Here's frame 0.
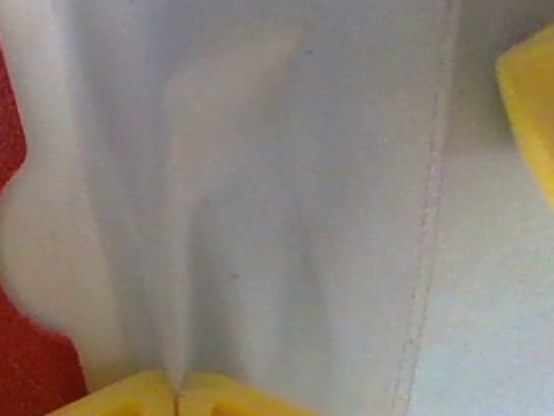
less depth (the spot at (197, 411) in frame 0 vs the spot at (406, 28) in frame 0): spot at (197, 411) in frame 0
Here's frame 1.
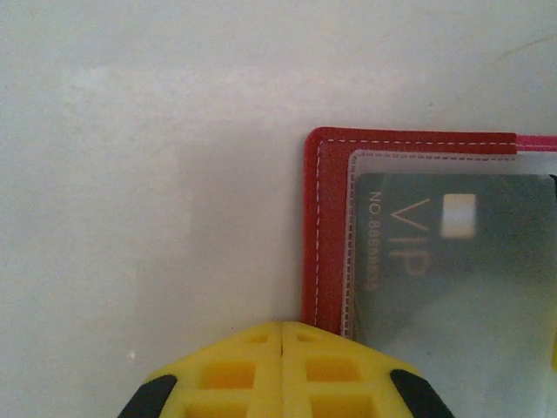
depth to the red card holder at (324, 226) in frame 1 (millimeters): 81
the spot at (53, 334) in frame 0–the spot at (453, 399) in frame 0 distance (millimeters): 58
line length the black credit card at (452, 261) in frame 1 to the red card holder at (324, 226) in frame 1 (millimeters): 35
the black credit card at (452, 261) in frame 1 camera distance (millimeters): 87
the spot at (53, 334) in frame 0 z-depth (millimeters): 91
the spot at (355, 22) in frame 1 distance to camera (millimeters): 78
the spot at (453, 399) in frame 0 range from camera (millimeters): 115
